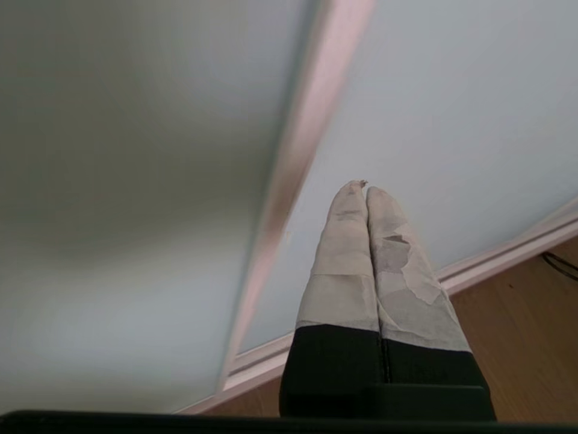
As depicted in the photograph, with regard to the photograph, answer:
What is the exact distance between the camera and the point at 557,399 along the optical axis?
2.210ft

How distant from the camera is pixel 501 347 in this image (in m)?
0.73

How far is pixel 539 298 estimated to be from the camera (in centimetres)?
77.1

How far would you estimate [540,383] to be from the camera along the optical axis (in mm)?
690

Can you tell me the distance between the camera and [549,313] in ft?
2.48

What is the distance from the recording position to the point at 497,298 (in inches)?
30.51

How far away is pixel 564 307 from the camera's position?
75.7 centimetres
